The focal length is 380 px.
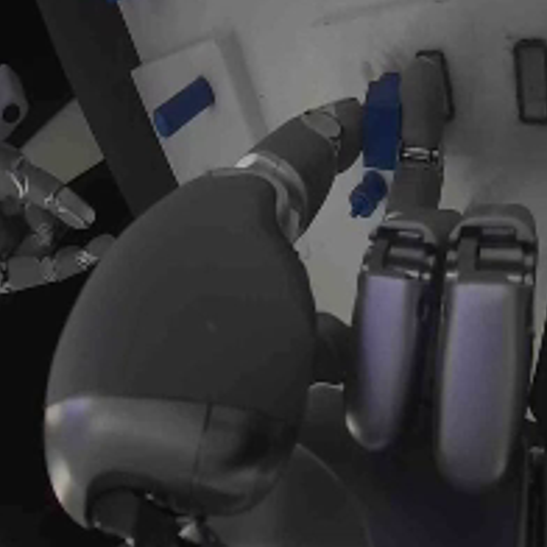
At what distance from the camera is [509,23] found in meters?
0.090

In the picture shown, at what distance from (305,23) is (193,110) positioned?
0.298ft

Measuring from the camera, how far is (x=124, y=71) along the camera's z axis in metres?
0.375

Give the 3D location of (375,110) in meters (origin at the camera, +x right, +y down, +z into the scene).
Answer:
(0.034, -0.044, 0.121)

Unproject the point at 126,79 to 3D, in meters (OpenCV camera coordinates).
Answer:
(-0.165, -0.162, 0.383)

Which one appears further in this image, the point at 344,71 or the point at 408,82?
the point at 344,71

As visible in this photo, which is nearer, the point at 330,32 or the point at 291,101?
the point at 330,32

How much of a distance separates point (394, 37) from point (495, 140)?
48 millimetres

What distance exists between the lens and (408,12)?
0.369 ft

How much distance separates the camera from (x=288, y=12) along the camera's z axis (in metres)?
0.164

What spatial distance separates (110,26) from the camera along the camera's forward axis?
344 mm

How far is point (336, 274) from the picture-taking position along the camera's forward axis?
0.278 meters

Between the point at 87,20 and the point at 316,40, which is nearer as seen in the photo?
the point at 316,40

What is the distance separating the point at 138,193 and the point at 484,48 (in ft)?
1.839

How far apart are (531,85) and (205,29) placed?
194 millimetres

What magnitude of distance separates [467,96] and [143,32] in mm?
267

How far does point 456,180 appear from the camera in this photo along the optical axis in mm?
151

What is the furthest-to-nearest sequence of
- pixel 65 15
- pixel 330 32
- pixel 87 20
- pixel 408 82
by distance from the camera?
pixel 65 15 → pixel 87 20 → pixel 330 32 → pixel 408 82

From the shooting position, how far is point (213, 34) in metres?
0.218

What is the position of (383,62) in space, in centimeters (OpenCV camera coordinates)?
(4.2, -6.5, 13.3)

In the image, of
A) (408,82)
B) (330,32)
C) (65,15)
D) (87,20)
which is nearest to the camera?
(408,82)

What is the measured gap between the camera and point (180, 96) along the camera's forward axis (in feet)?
0.713

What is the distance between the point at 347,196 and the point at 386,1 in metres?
0.103
